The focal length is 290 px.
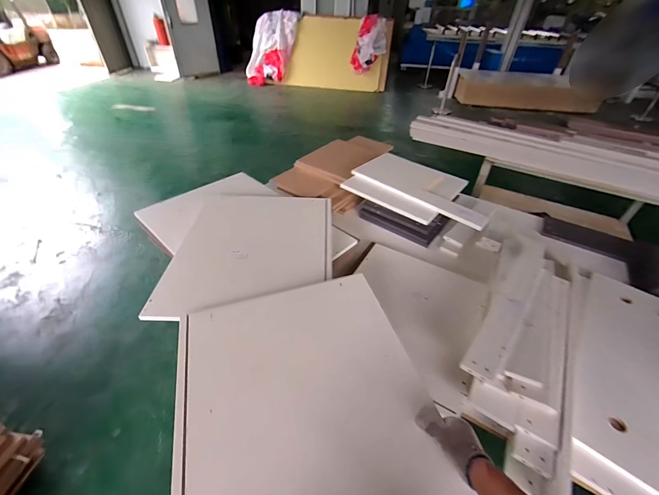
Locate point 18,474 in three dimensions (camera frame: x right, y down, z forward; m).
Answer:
(-1.192, 0.869, 1.123)

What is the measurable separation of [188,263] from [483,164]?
2347 mm

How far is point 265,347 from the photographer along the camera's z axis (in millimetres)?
797

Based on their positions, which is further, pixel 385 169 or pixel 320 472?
pixel 385 169

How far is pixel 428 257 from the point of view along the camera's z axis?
4.686 ft

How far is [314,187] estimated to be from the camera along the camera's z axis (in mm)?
1617

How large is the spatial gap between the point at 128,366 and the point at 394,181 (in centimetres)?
170.3

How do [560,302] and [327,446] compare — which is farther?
[560,302]

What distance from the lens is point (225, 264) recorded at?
101.6 centimetres

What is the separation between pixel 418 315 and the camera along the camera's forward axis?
1.056m

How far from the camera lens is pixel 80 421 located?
4.482 feet

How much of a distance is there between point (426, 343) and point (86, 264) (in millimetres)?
2398

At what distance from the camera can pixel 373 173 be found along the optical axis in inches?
60.05

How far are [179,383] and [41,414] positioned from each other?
4.399 ft

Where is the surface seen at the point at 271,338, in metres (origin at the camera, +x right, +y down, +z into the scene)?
(-0.164, 0.254, 0.820)

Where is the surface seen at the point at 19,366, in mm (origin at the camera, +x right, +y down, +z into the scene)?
(-1674, 639, 1579)

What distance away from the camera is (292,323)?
864mm

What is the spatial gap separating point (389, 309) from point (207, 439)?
0.679 m

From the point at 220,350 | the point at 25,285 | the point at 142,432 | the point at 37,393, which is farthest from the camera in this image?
the point at 25,285

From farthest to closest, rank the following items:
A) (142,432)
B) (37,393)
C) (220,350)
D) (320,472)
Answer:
1. (37,393)
2. (142,432)
3. (220,350)
4. (320,472)

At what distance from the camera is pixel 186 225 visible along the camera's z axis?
1314 millimetres

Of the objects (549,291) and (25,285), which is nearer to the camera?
(549,291)

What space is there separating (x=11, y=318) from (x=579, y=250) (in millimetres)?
3154
